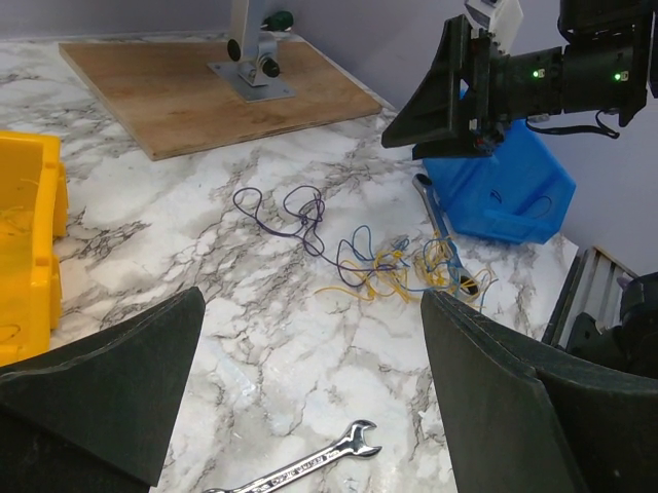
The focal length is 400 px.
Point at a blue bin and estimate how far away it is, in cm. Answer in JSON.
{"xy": [510, 195], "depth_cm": 64.5}
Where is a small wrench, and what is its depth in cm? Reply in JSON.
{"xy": [424, 184], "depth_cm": 61.0}
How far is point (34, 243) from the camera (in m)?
0.245
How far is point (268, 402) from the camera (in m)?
0.316
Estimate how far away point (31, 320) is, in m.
0.233
